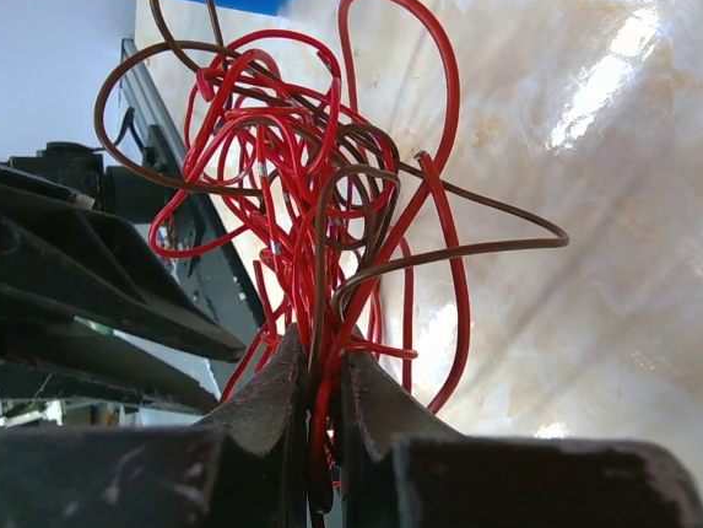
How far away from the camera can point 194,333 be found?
0.499ft

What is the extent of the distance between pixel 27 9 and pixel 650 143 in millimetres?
739

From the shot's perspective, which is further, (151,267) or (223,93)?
(151,267)

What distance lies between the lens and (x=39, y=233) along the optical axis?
15.8cm

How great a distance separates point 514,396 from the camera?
7.16 inches

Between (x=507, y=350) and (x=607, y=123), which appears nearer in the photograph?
(x=607, y=123)

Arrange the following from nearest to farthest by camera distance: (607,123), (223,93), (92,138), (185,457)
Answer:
(185,457), (223,93), (607,123), (92,138)

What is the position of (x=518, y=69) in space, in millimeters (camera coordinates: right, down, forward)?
(58, -67, 168)

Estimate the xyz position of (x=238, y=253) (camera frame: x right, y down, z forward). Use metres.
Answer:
(-0.094, -0.009, 0.400)

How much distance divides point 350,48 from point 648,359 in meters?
0.185

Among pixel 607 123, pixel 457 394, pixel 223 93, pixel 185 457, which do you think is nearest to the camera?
pixel 185 457

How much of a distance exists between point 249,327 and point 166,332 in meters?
0.240

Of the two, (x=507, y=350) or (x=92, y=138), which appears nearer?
(x=507, y=350)

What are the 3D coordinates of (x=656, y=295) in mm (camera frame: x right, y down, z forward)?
(87, 9, 138)

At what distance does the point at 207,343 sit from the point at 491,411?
114 mm

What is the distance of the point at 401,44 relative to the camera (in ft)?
0.703

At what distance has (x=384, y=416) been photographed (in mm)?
80

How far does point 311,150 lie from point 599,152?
9.0 centimetres

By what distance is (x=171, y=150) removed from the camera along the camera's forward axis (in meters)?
0.522

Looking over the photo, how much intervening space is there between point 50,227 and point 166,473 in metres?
0.161

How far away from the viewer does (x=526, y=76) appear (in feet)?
0.542

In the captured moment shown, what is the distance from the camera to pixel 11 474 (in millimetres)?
31

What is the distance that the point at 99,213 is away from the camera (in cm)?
18.1
